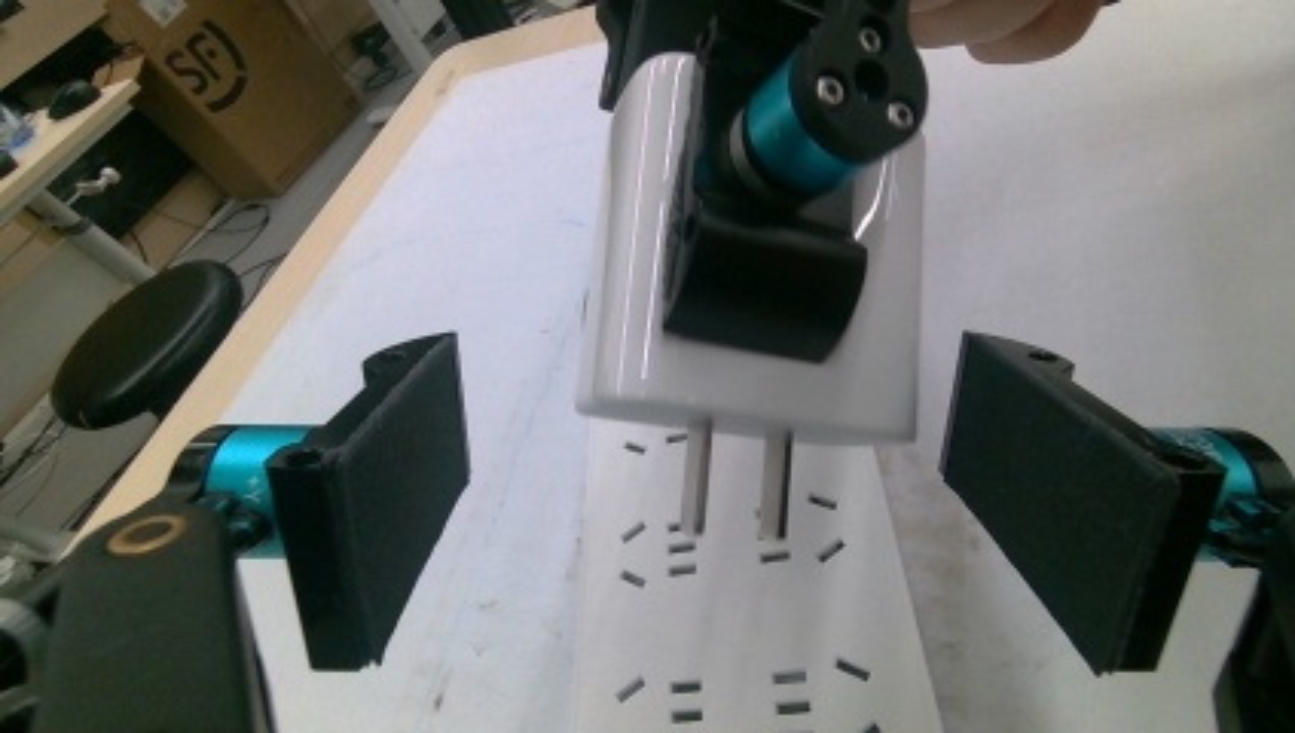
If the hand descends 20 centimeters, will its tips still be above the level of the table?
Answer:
no
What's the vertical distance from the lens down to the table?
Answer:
19.5 centimeters
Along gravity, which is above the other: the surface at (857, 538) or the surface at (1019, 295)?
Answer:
the surface at (857, 538)
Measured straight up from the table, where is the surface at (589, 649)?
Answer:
2.9 centimeters
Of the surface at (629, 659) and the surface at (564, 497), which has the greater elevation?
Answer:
the surface at (629, 659)
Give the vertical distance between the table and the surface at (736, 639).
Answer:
2.9 centimeters
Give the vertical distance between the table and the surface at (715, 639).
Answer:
2.9 centimeters
